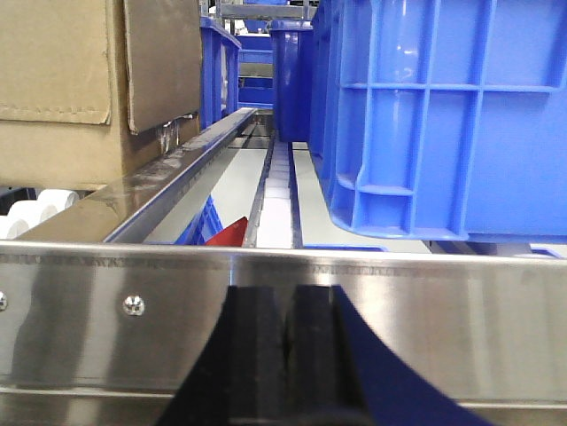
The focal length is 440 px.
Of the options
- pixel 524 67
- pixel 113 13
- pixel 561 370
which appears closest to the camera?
pixel 561 370

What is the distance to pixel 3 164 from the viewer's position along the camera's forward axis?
334mm

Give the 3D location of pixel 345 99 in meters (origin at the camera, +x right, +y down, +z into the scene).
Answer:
(0.037, -0.059, 0.257)

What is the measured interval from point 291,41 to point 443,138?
41.5 cm

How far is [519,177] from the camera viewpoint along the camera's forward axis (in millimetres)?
241

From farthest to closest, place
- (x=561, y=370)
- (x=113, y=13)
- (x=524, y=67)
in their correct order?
1. (x=113, y=13)
2. (x=524, y=67)
3. (x=561, y=370)

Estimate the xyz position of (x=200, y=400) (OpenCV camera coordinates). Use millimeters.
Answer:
(-13, 32, 71)

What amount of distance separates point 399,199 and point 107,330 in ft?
0.528

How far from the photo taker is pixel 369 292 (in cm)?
19.0

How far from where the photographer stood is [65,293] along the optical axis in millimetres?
185

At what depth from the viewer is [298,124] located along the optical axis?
68.9 cm

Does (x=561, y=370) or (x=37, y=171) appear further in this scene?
(x=37, y=171)

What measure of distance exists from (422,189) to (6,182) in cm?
30.8

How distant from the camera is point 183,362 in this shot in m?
0.191

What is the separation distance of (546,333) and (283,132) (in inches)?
21.93

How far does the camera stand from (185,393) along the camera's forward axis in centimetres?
7.3

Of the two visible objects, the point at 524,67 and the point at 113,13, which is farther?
the point at 113,13

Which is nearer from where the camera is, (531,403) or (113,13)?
(531,403)

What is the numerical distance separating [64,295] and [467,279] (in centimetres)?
17.1

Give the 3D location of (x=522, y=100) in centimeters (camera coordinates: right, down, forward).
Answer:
(12.5, -5.2, 22.9)

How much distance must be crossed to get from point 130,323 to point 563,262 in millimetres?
175

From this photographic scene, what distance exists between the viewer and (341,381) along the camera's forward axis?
78 mm

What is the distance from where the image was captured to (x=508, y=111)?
0.231 m
